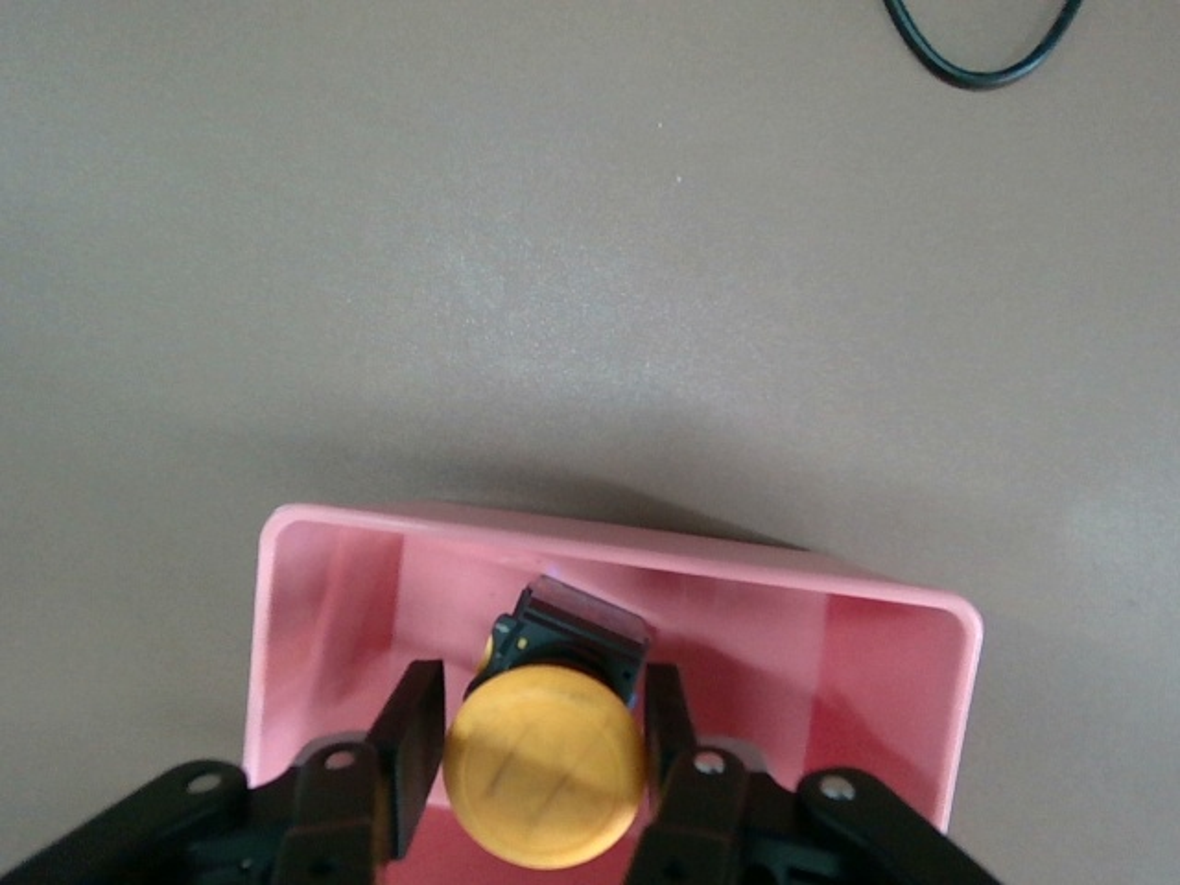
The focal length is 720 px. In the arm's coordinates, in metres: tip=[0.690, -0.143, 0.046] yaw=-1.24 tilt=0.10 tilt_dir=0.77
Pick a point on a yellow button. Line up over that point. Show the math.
Yellow button: pixel (548, 764)
Spot straight below the gripper: (547, 705)
Offset right in the picture ≈ 0.004 m
Offset up in the picture ≈ 0.002 m
Picture right, in the arm's axes = (cos(yaw), sin(yaw)) = (cos(-1.24), sin(-1.24)) = (0.325, -0.946)
Picture up, in the arm's axes = (-sin(yaw), cos(yaw)) = (0.946, 0.325)
Move = offset right * picture right + offset up * picture up = 0.004 * (0.325, -0.946) + 0.002 * (0.946, 0.325) = (0.003, -0.003) m
New position = tip + move = (0.690, -0.143) + (0.003, -0.003) = (0.693, -0.146) m
Length of the move = sqrt(0.003^2 + (-0.003)^2) = 0.004 m
Lined up before the move (within 0.02 m)? 0.004 < 0.02, so yes
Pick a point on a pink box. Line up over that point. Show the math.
Pink box: pixel (922, 684)
Spot straight below the gripper: (547, 705)
Offset right in the picture ≈ 0.084 m
Offset up in the picture ≈ 0.006 m
Picture right, in the arm's axes = (cos(yaw), sin(yaw)) = (cos(-1.24), sin(-1.24)) = (0.325, -0.946)
Picture up, in the arm's axes = (-sin(yaw), cos(yaw)) = (0.946, 0.325)
Move = offset right * picture right + offset up * picture up = 0.084 * (0.325, -0.946) + 0.006 * (0.946, 0.325) = (0.033, -0.078) m
New position = tip + move = (0.690, -0.143) + (0.033, -0.078) = (0.723, -0.221) m
Length of the move = sqrt(0.033^2 + (-0.078)^2) = 0.085 m
Lined up before the move (within 0.02 m)? 0.085 >= 0.02, so no
